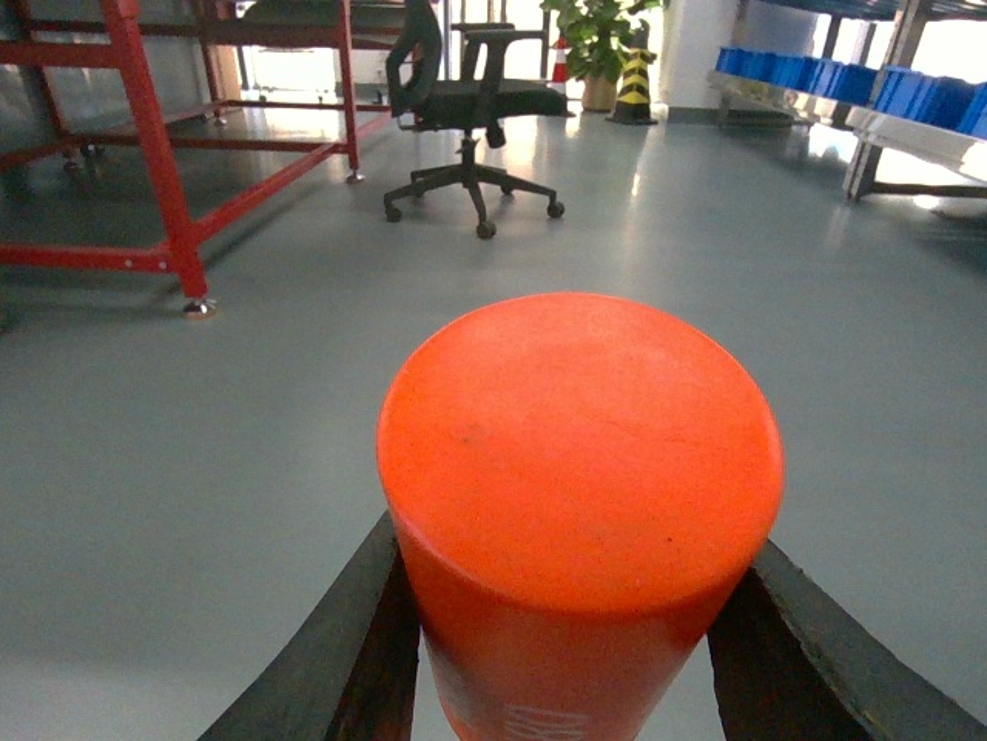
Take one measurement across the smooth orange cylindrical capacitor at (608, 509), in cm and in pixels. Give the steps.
True size ≈ 4.3 cm
Opposite edges: (404, 563), (782, 464)
Size in pixels = √((782 − 404)² + (563 − 464)²) = 391 px
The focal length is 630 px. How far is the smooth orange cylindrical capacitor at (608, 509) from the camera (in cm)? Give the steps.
Depth = focal length × true size / size in pixels = 630 × 4.3 / 391 = 6.9 cm
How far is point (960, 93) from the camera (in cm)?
193.2
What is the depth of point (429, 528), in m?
0.06
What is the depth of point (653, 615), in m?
0.06
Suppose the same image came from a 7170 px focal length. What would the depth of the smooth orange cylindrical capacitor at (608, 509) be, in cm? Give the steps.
Depth = focal length × true size / size in pixels = 7170 × 4.3 / 391 = 78.9 cm
